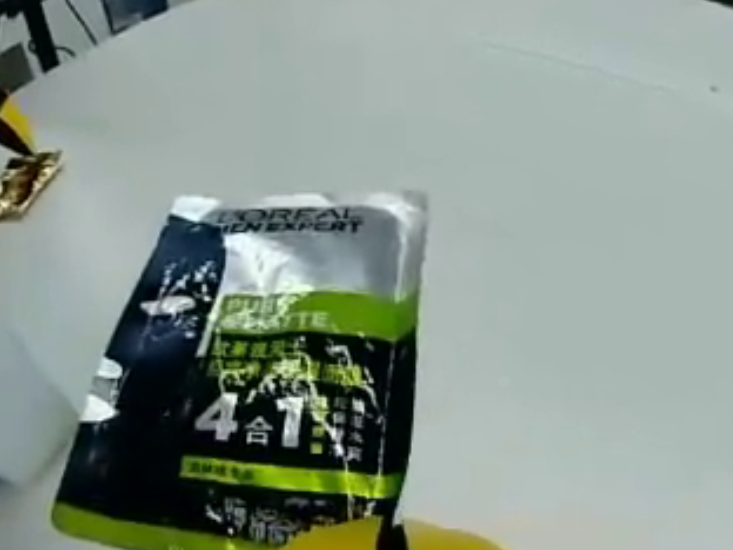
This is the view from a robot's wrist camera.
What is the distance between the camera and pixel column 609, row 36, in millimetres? 396 mm.
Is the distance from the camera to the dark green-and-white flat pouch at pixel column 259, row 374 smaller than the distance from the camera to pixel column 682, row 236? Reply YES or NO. YES.
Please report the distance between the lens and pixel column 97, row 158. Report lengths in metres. Roughly 0.285 m from the viewpoint.
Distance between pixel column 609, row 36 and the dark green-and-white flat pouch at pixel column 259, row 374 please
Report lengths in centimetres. Approximately 44.4 cm.
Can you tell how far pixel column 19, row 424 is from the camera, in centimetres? Looks like 12.2 cm.
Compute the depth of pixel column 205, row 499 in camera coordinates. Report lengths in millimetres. I'd estimate 123 mm.
